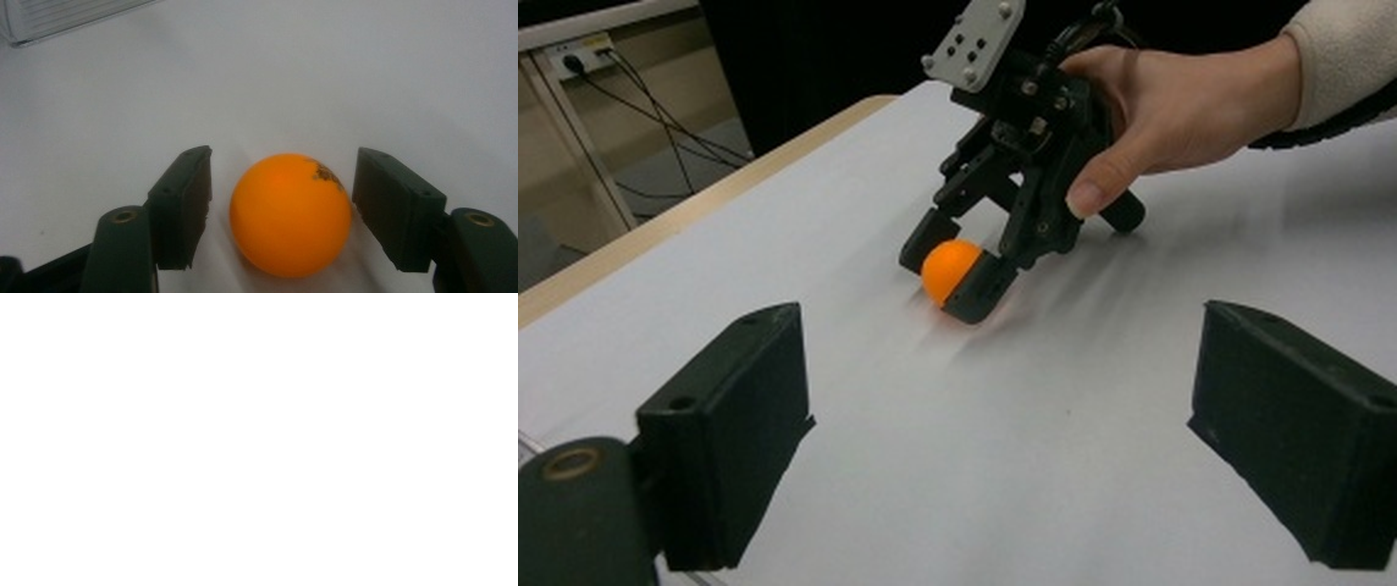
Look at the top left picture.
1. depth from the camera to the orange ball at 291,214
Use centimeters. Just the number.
7.6
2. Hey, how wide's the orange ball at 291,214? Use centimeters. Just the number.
3.8
